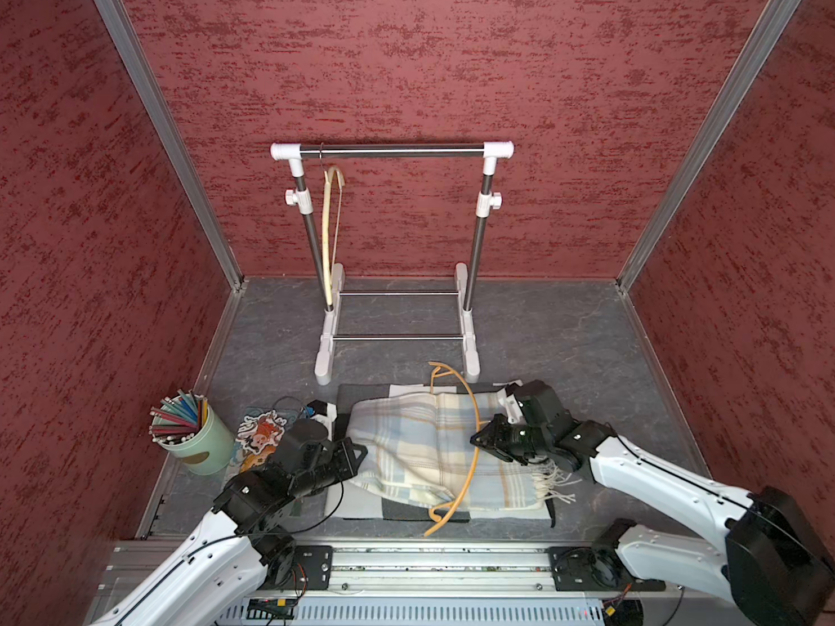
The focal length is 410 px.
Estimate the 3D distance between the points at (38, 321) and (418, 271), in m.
0.879
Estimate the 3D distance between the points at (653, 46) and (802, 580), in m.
0.880
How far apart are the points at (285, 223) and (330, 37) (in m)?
0.477
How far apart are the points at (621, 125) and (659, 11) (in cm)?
21.2
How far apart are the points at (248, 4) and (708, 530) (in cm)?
106.0
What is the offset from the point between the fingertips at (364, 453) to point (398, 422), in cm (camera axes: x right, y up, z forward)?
6.4, 3.8, 8.5
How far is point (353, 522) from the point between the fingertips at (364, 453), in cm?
14.5
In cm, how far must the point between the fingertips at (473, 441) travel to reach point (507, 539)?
19.3
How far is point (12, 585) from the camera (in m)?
0.573
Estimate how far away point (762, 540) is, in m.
0.415
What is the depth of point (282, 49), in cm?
79.0
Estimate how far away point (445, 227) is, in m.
1.123
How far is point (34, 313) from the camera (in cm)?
60.3
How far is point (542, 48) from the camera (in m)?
0.789
